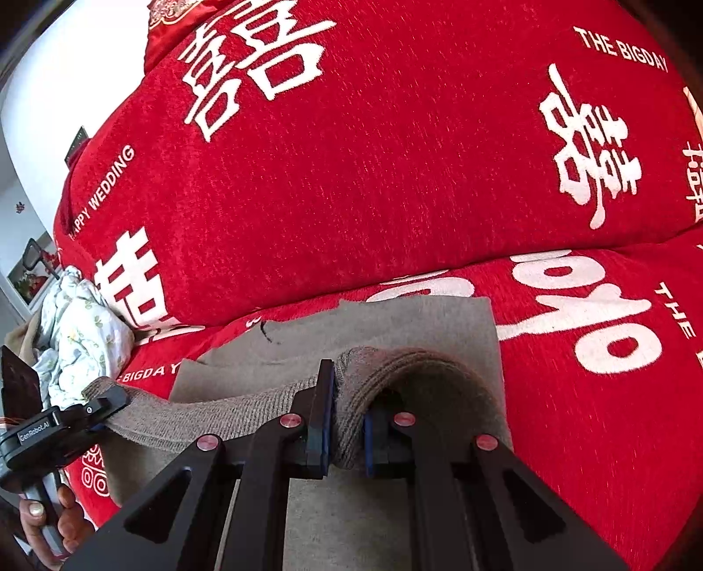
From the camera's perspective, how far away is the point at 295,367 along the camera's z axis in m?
0.297

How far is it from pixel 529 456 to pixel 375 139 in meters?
0.319

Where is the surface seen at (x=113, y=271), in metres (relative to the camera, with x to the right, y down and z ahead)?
(-0.560, -0.069, 0.473)

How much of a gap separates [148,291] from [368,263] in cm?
46.9

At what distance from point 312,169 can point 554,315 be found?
0.305m

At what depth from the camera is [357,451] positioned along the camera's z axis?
8.2cm

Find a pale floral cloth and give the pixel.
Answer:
(84,325)

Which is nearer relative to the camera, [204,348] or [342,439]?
[342,439]

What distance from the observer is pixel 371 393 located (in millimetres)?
91

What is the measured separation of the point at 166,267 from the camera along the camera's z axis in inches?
16.97

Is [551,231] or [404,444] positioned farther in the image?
[551,231]

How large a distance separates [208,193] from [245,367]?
246 mm

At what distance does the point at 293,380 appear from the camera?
0.283 metres

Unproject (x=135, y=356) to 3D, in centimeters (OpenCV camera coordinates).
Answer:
(-51.2, 14.1, 50.8)

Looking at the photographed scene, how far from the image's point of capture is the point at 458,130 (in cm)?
22.2

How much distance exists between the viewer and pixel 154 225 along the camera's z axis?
404 mm

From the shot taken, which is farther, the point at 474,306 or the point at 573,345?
the point at 474,306

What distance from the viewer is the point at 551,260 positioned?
0.273 metres
